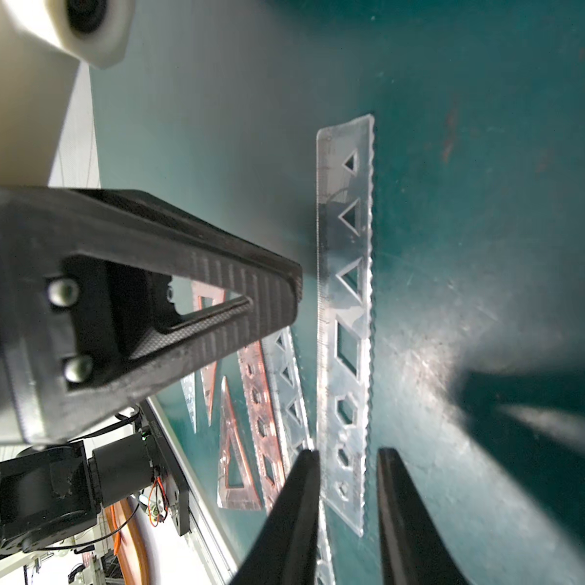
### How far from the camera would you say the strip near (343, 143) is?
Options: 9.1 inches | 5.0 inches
5.0 inches

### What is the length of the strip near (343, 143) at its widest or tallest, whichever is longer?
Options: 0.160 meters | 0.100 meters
0.160 meters

